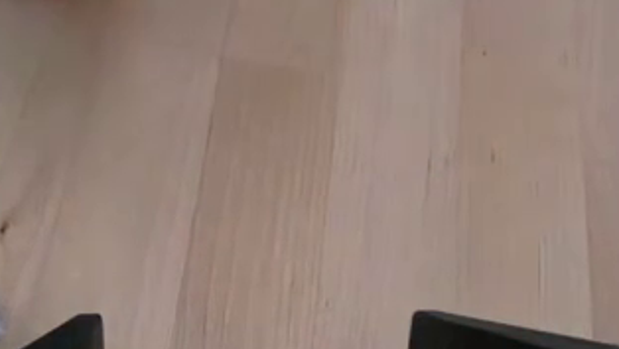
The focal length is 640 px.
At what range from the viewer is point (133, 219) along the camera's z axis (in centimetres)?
21.9

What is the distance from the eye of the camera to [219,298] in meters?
0.213

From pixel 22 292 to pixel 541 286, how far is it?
178 mm

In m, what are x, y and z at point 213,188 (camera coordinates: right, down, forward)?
(-0.035, 0.005, 0.230)

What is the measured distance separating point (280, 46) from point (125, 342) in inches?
5.15

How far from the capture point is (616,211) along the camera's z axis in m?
0.254

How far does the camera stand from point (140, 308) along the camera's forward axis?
206mm

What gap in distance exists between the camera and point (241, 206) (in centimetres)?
22.9

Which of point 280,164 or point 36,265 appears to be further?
point 280,164

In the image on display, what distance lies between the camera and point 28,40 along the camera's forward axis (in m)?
0.244

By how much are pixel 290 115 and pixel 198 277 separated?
7.3 cm

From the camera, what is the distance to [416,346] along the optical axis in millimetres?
108

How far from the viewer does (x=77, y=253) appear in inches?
8.28

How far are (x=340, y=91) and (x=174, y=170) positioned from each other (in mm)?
72

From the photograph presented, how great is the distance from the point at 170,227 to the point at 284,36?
0.307ft

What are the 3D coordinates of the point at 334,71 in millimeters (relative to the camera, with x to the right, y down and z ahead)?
(8, -40, 261)

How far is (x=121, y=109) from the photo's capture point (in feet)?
0.780

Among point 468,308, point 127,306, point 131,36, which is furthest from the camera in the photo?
point 131,36

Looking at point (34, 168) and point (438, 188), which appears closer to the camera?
point (34, 168)

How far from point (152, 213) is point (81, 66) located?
0.225 ft

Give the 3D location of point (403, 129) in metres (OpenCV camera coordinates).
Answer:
(0.034, -0.017, 0.254)

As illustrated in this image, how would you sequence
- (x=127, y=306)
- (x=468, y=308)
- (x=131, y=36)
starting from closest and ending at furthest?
(x=127, y=306)
(x=468, y=308)
(x=131, y=36)

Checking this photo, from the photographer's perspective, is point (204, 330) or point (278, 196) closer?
point (204, 330)
